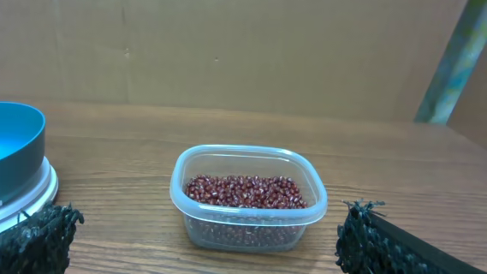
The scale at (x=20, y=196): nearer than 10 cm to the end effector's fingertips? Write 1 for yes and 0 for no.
0
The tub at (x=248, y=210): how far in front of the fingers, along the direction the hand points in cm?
12.3 cm
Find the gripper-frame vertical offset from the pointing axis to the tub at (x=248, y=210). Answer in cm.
10.8 cm down
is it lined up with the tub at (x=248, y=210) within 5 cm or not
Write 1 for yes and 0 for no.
0
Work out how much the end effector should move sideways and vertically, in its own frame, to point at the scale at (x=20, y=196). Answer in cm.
20.3 cm left; 12.6 cm down
